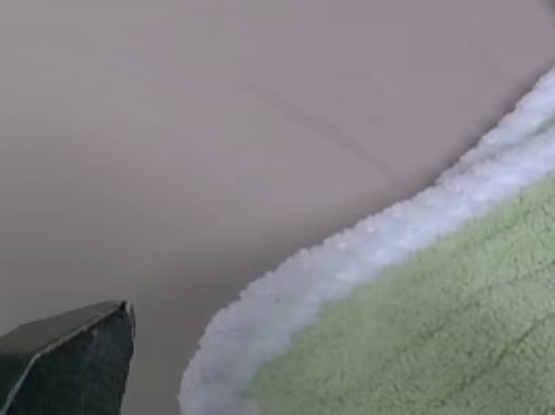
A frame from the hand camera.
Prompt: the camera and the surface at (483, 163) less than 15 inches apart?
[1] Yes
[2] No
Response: 1

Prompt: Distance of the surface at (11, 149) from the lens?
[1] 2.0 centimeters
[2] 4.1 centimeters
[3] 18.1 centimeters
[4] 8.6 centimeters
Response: 3

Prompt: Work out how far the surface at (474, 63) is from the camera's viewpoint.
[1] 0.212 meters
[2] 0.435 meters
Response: 1

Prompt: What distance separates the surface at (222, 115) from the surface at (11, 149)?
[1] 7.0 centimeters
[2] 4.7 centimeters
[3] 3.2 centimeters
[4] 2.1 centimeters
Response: 2

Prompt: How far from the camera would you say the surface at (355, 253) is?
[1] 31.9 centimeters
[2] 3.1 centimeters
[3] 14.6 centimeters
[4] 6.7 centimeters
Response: 3

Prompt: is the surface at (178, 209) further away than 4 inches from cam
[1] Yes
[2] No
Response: 1

